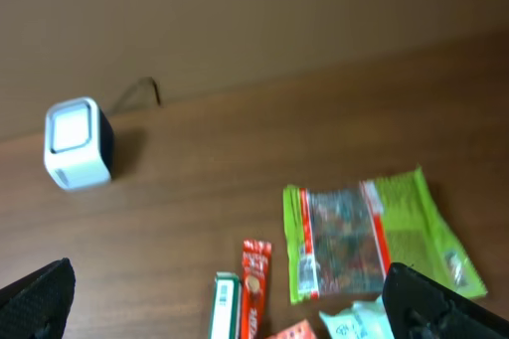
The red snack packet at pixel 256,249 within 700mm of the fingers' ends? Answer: Yep
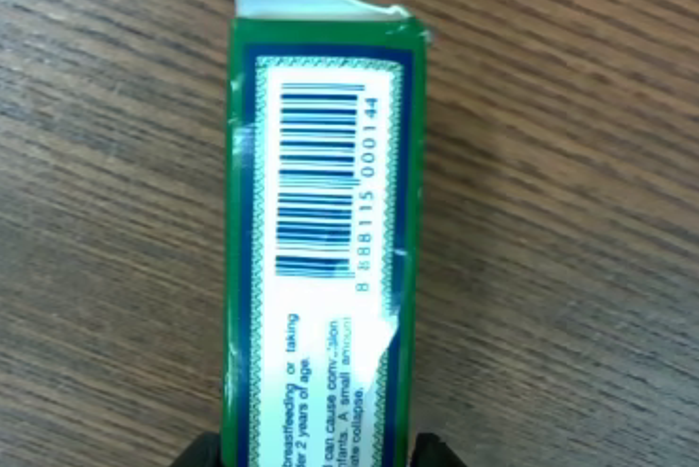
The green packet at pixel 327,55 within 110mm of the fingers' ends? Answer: Yep
